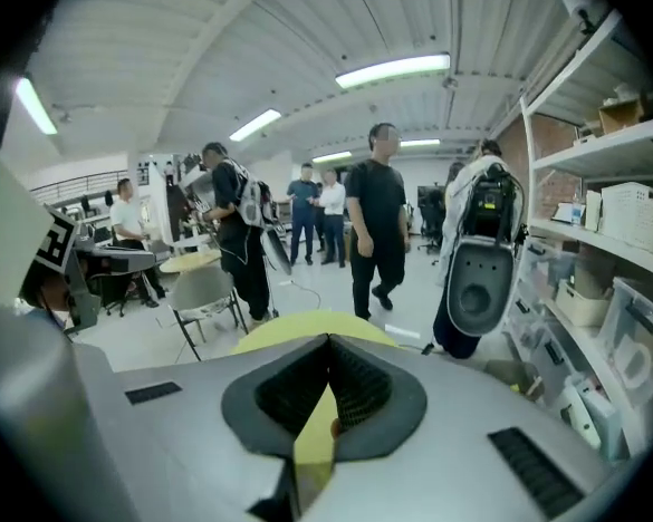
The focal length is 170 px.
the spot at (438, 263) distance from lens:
2.7 m
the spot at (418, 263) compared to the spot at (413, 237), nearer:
the spot at (418, 263)
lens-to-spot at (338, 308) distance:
1.8 m
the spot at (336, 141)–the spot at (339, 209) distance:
2.6 m
